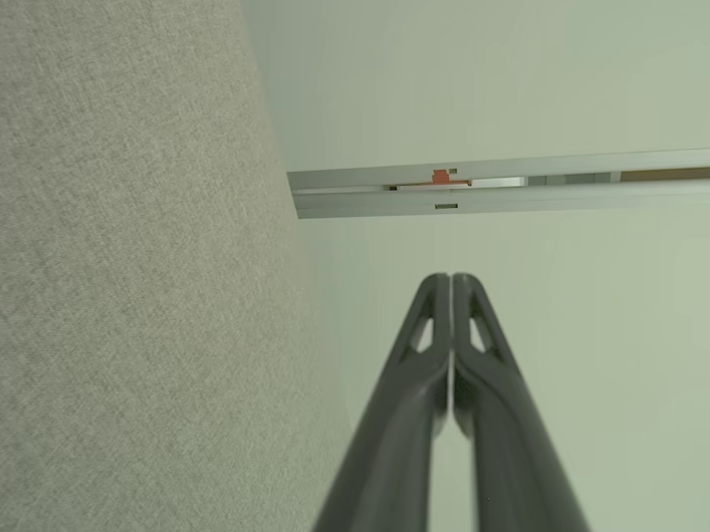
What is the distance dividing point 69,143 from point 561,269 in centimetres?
72.6

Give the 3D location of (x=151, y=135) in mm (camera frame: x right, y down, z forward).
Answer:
(-95, -63, 250)

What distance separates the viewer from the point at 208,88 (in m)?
0.304

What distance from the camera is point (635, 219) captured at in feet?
2.302

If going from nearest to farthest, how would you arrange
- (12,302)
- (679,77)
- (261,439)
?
(12,302)
(261,439)
(679,77)

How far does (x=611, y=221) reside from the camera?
0.711 meters

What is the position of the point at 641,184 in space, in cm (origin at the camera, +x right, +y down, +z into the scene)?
(43.4, -12.5, 68.1)

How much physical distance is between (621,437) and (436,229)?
0.627 meters

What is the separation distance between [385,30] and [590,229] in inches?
16.72

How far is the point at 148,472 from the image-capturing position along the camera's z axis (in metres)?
0.237

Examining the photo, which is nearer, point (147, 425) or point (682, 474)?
point (147, 425)

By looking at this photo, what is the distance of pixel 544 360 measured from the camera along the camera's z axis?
2.878 ft

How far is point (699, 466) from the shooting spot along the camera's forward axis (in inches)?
38.03

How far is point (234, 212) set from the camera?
32.8 cm

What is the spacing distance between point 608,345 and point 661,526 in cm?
64.1

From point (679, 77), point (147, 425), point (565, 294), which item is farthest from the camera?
point (565, 294)

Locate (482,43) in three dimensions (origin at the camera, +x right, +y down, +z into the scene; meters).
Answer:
(0.169, -0.295, 0.622)

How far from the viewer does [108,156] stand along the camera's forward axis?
223 mm

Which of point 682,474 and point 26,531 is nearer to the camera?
point 26,531

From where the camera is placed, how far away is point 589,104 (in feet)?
2.077

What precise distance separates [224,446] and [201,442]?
0.024m

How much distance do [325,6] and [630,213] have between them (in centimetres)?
53.0

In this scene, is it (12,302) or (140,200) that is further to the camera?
(140,200)
